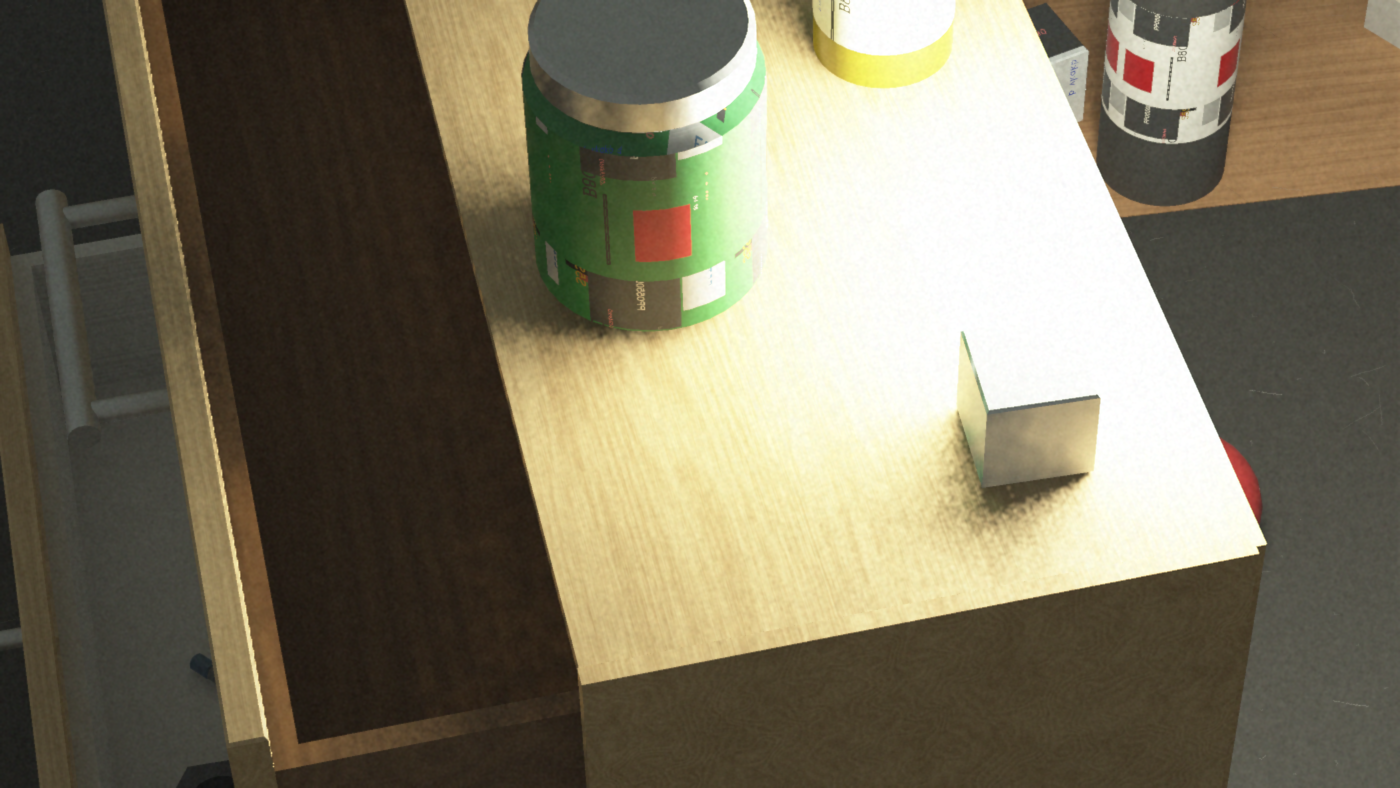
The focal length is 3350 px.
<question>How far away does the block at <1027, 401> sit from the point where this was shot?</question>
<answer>In camera coordinates, the block at <1027, 401> has a depth of 3 ft.</answer>
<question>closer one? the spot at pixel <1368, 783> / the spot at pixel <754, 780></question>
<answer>Weighing the spot at pixel <1368, 783> against the spot at pixel <754, 780> for camera distance, the nearer is the spot at pixel <754, 780>.</answer>
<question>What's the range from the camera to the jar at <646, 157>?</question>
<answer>Along the camera's viewing axis, the jar at <646, 157> is 3 ft out.</answer>
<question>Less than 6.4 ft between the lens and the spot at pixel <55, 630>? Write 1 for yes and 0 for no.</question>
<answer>1</answer>
